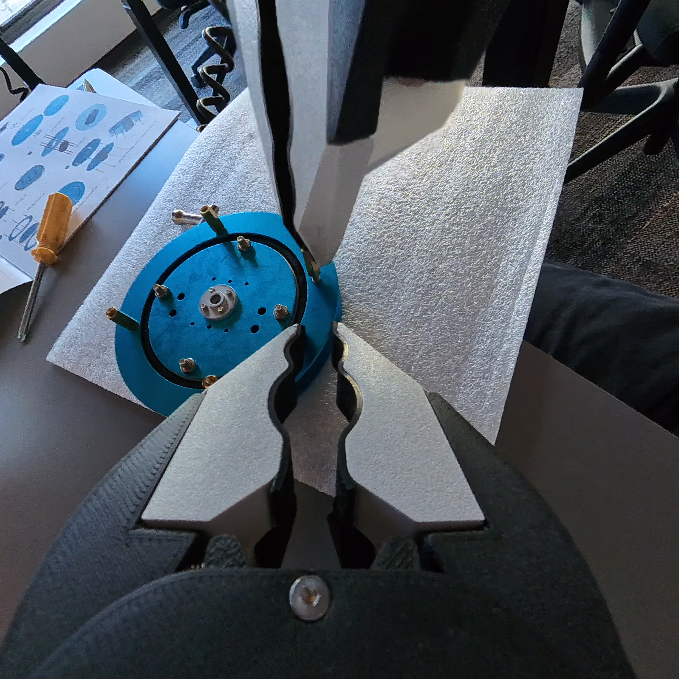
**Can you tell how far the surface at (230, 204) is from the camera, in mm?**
249 mm, roughly.

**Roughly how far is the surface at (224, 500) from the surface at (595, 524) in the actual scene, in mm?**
126 mm or so.

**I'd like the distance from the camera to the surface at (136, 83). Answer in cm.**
Roughly 220.8 cm.

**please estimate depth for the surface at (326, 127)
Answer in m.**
It's about 0.094 m away.

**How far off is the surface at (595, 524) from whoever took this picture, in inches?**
The depth is 4.7 in.

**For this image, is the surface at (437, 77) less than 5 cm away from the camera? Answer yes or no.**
No.

